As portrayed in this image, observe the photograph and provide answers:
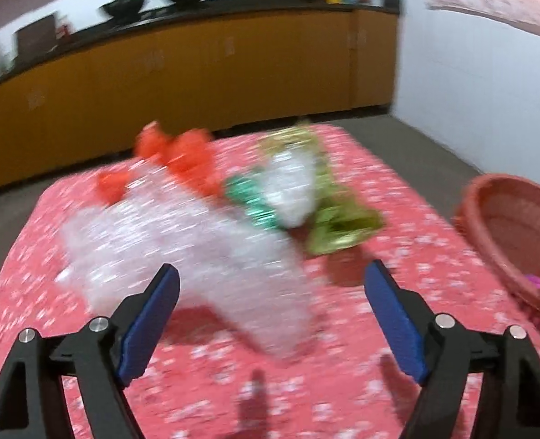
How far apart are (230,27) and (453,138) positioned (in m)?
1.394

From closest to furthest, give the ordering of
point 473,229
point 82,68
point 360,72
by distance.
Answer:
point 473,229
point 82,68
point 360,72

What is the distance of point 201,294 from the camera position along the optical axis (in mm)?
158

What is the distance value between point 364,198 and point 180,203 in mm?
220

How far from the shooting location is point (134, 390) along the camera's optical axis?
0.527ft

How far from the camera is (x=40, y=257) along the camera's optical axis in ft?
0.860

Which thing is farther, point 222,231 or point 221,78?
point 221,78

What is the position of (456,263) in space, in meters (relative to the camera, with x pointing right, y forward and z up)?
(0.181, 0.229, -0.047)

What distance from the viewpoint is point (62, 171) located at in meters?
1.439

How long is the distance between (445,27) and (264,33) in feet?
3.407

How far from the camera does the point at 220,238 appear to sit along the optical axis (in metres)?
0.166

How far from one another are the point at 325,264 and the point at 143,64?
1458mm

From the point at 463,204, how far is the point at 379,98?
170.4cm

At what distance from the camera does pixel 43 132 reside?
121.2 centimetres

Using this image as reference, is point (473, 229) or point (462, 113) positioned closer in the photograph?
point (473, 229)

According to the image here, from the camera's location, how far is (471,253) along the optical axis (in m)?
0.234

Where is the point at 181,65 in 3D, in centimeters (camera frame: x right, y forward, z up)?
(-47.4, 126.8, 80.0)

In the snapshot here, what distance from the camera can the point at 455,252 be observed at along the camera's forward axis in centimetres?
23.8

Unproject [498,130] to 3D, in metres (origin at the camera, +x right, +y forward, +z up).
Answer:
(1.135, 0.994, 0.403)

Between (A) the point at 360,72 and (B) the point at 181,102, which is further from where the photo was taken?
(A) the point at 360,72

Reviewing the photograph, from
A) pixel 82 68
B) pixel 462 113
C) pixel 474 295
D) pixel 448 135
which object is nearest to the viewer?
pixel 474 295

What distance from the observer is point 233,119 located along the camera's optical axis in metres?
1.557

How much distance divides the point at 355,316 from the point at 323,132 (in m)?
0.336
